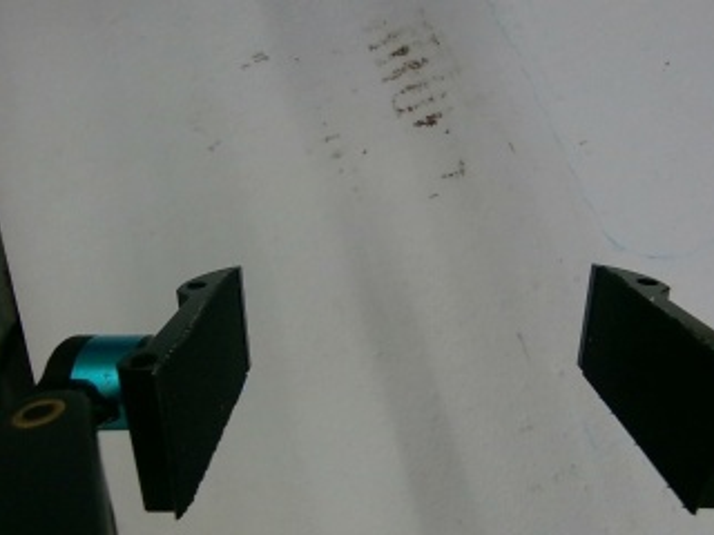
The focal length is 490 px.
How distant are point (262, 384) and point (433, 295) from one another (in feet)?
0.324

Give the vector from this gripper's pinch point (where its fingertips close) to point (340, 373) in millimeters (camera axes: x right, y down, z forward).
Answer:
(-19, 45, 132)

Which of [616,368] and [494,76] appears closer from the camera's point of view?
[616,368]

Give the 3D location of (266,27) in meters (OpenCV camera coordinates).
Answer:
(-0.053, -0.140, 0.283)

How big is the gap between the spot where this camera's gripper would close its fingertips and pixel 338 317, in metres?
0.140

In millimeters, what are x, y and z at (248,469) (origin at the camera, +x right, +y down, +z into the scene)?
(-53, 99, 238)

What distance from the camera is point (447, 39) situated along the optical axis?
279 millimetres

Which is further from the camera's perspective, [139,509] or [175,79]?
[175,79]

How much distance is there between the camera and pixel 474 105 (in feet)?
0.889

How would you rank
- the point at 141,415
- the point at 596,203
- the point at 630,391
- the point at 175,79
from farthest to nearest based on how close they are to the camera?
1. the point at 175,79
2. the point at 596,203
3. the point at 630,391
4. the point at 141,415

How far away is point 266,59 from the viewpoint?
279 millimetres

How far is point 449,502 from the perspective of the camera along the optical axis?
0.232m

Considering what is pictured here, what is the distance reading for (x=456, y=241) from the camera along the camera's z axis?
25.6cm

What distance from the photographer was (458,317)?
248 millimetres

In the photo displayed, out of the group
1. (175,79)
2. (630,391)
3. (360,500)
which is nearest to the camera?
(630,391)

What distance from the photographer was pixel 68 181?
0.269 metres

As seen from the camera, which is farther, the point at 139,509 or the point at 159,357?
the point at 139,509

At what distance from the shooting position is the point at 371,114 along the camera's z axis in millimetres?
271

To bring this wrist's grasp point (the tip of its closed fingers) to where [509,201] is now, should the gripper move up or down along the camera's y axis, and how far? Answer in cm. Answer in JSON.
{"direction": "up", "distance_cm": 4.4}

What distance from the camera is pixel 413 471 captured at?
0.771 ft

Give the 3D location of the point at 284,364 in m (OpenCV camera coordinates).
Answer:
(-0.037, 0.049, 0.246)

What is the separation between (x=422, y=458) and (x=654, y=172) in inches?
7.74

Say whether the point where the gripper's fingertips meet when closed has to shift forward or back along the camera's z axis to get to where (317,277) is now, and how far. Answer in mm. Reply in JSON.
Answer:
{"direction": "forward", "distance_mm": 142}

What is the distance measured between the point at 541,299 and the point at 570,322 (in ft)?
0.060

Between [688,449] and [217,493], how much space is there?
0.217m

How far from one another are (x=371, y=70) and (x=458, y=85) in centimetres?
5.0

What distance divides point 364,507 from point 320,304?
0.101m
